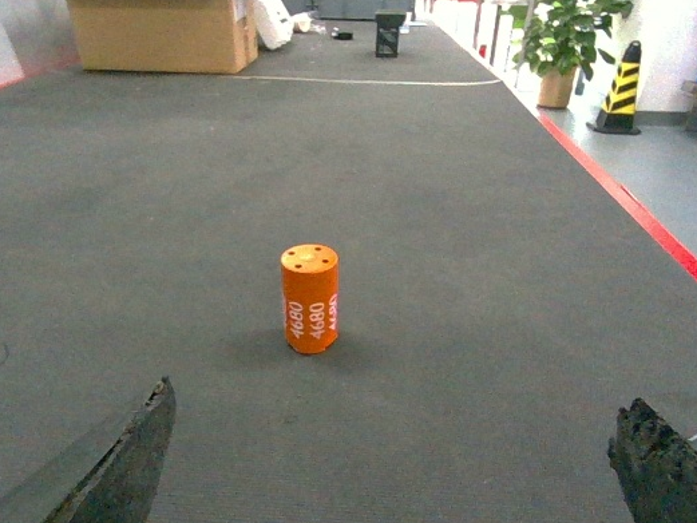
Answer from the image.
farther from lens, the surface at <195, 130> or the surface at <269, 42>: the surface at <269, 42>
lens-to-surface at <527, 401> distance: 40.5 centimetres
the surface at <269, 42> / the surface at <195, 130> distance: 97.2 centimetres
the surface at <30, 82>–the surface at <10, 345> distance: 120.4 centimetres
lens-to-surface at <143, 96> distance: 124.2 centimetres
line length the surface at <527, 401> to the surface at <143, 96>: 115.5 centimetres
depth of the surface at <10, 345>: 43.9 centimetres
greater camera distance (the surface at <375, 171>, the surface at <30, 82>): the surface at <30, 82>
